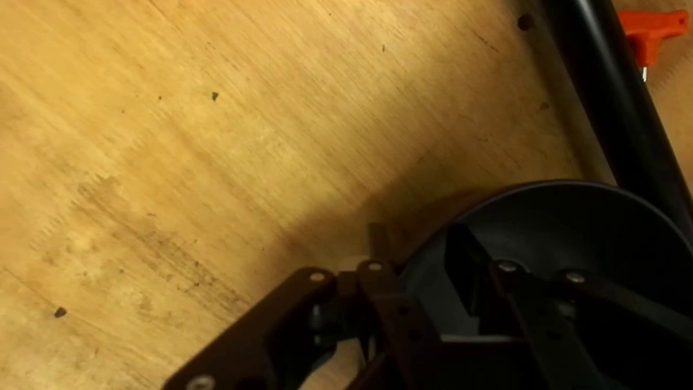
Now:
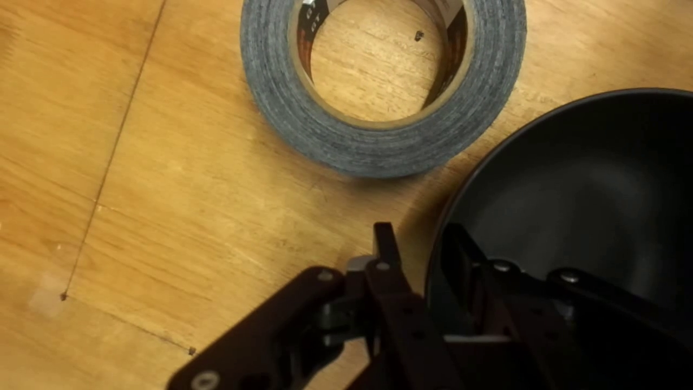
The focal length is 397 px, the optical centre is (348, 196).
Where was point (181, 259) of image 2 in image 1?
out of view
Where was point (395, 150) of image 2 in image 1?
out of view
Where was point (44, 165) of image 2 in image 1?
out of view
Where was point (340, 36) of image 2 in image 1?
out of view
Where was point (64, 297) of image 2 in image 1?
out of view
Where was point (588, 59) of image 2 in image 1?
out of view
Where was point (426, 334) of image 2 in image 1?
on the gripper
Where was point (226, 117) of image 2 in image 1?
out of view
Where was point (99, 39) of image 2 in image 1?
out of view
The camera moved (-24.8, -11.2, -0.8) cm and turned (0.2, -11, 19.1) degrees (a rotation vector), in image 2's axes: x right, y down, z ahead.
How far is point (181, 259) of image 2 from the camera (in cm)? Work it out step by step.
Same point in image 1: out of view, so can't triangulate
Estimated depth ≈ 24.2 cm
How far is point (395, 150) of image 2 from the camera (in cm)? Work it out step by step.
Same point in image 1: out of view, so can't triangulate
Estimated depth ≈ 18.2 cm
